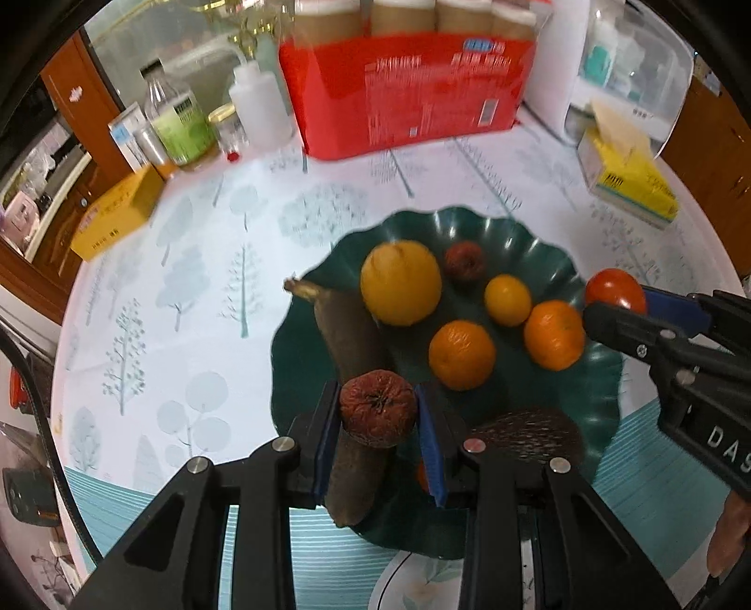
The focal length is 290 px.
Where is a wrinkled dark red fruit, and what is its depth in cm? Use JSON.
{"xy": [379, 405], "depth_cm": 10.3}
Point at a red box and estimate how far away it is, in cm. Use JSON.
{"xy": [361, 96], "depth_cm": 21.1}
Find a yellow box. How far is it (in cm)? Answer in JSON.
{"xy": [144, 183], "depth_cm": 28.8}
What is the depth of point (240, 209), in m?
0.277
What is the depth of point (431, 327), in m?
0.194
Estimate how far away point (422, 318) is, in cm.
18.1
